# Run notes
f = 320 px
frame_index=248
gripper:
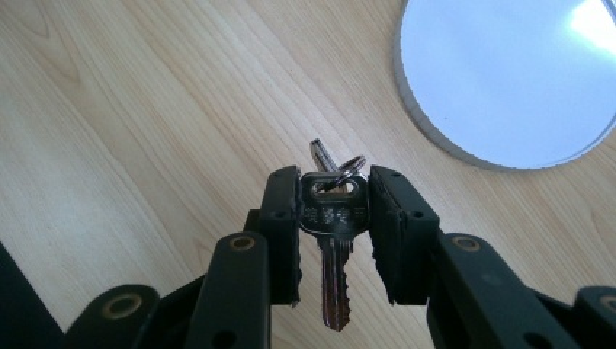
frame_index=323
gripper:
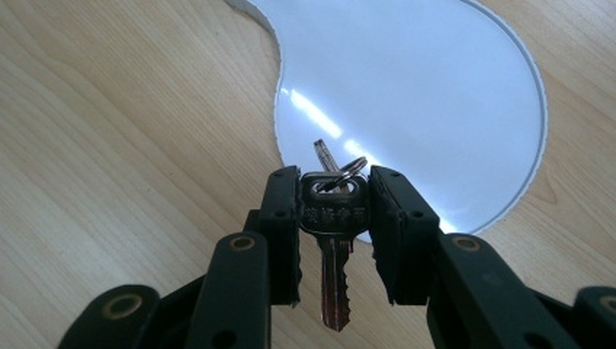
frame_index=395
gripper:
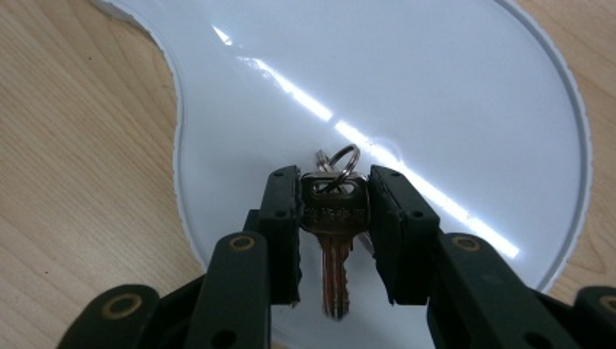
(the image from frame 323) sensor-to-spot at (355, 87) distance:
20.1 cm
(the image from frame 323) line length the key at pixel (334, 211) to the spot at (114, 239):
18.3 cm
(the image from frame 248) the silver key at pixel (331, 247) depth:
8.7 cm
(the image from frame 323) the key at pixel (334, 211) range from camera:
9.1 cm
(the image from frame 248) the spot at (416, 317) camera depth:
21.0 cm
